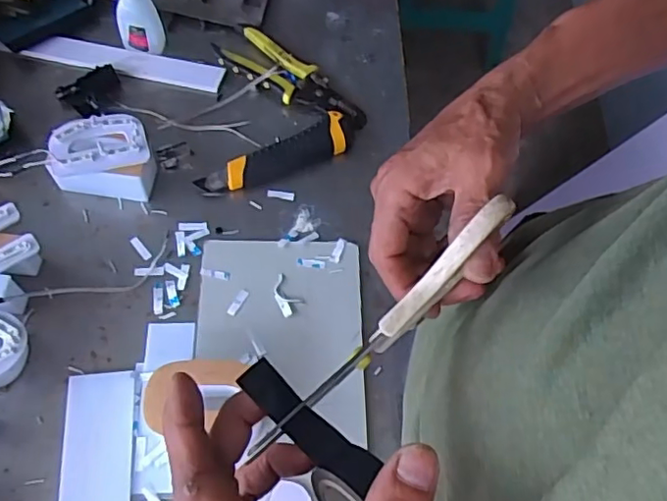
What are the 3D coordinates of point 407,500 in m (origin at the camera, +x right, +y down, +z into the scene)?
(0.028, 0.094, 0.222)

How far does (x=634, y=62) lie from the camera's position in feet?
1.198

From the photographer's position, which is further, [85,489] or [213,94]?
[213,94]

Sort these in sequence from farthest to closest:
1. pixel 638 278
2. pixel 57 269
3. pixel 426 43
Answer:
pixel 426 43 → pixel 57 269 → pixel 638 278

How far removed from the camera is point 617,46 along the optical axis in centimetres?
35.2

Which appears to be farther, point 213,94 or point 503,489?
point 213,94

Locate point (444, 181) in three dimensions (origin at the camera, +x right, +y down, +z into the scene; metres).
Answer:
(0.061, -0.038, 0.324)

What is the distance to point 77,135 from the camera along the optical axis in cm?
52.3

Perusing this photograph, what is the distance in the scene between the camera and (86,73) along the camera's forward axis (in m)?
0.605

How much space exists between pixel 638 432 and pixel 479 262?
4.00 inches

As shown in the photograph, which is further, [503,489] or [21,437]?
[21,437]

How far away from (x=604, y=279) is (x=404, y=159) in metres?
0.120

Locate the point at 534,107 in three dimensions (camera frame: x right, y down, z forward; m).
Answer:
(0.119, -0.084, 0.350)

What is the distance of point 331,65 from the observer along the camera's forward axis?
25.08 inches

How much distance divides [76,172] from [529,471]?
43.1 cm

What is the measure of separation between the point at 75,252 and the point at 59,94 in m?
0.171

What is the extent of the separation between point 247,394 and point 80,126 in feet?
1.176

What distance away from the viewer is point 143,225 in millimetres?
541

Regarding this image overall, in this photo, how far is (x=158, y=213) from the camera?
547 millimetres

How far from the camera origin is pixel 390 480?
227mm

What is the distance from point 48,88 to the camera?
1.970 ft

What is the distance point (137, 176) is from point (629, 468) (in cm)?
43.8

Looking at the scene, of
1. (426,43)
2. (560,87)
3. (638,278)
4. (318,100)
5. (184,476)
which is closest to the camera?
(184,476)
